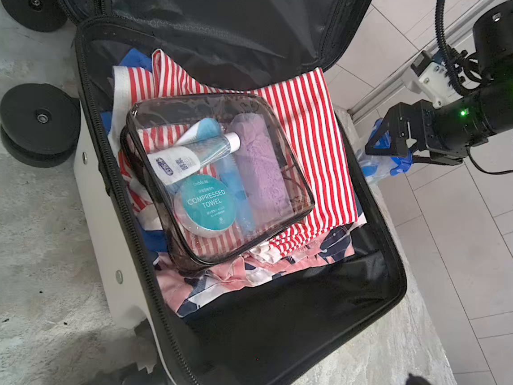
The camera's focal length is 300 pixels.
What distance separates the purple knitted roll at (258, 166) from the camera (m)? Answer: Somewhere near 0.336 metres.
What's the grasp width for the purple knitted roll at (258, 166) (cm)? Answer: Just about 4.7 centimetres.
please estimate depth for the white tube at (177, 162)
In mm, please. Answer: It's about 278 millimetres away.
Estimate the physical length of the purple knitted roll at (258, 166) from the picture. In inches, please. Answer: 4.8 inches or so.
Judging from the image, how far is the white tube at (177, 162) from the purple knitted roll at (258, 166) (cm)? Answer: roughly 9.4 centimetres
